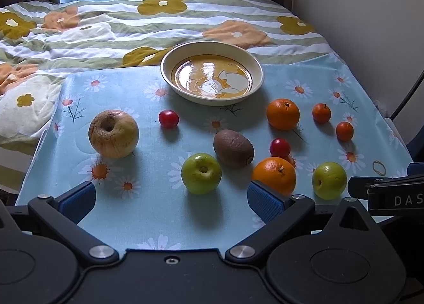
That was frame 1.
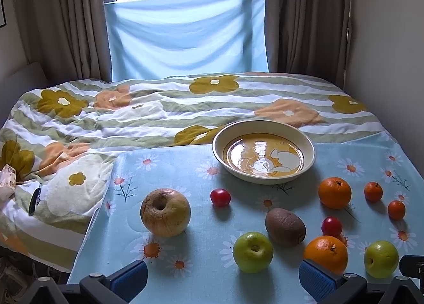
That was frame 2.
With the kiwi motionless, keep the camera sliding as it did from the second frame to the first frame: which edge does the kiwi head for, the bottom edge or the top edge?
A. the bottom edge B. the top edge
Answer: B
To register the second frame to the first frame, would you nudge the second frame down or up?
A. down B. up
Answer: B
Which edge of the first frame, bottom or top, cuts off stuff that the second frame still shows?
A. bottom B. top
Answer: B
